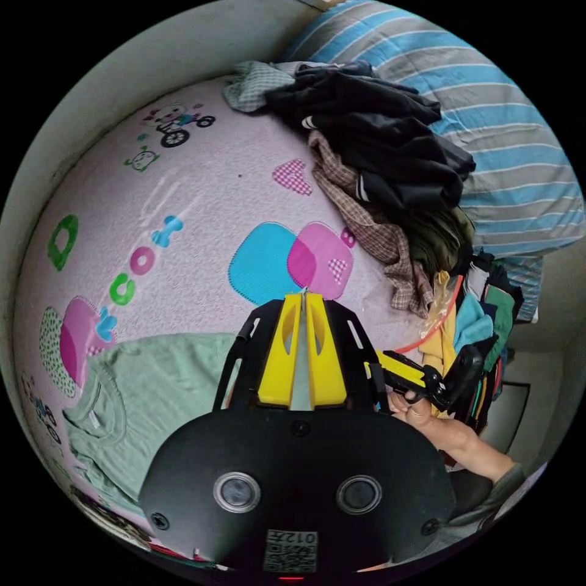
I need to know: is the point at x=358, y=379 nearer the camera than the point at x=263, y=226 is? Return a boolean.
true
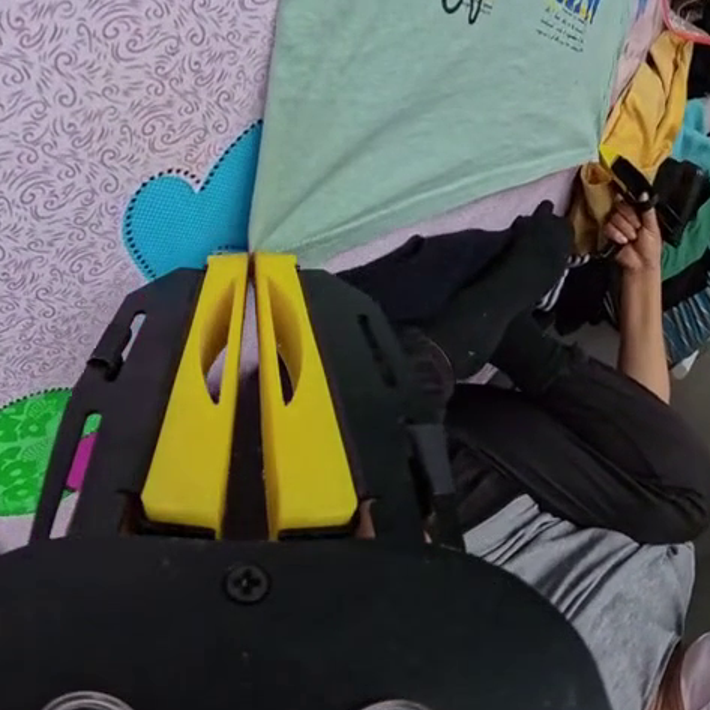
I need to know: is the point at x=342, y=246 nearer the camera than the point at x=195, y=104 is? Return a boolean.
false
